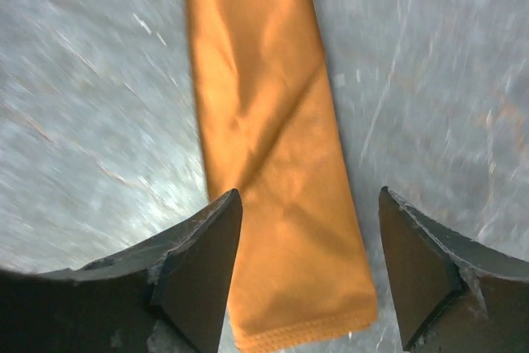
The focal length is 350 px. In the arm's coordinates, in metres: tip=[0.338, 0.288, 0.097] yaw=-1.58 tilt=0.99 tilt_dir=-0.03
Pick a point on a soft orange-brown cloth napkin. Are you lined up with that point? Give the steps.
Soft orange-brown cloth napkin: pixel (301, 296)
Spot straight below the gripper: (308, 196)
Gap right in the picture ≈ -0.004 m
Gap up in the picture ≈ -0.060 m
Picture right, in the arm's axes = (cos(yaw), sin(yaw)) = (cos(-1.58), sin(-1.58)) = (-0.009, -1.000)
Picture up, in the arm's axes = (-sin(yaw), cos(yaw)) = (1.000, -0.009)
Move = gap right · picture right + gap up · picture up = -0.004 · (-0.009, -1.000) + (-0.060) · (1.000, -0.009) = (-0.060, 0.005) m
Target = tip + move = (0.338, 0.288) + (-0.060, 0.005) = (0.278, 0.293) m
Distance to move = √((-0.060)² + 0.005²) = 0.060 m
Lined up (within 0.02 m)? 0.060 ≥ 0.02, so no
